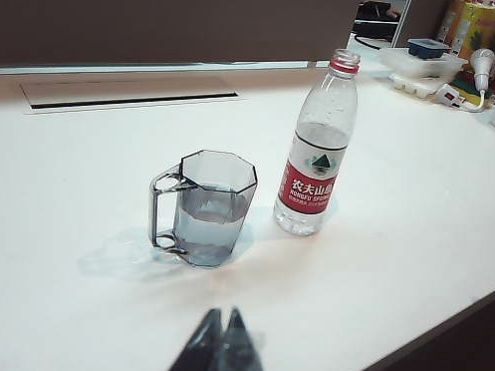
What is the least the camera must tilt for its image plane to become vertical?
33 deg
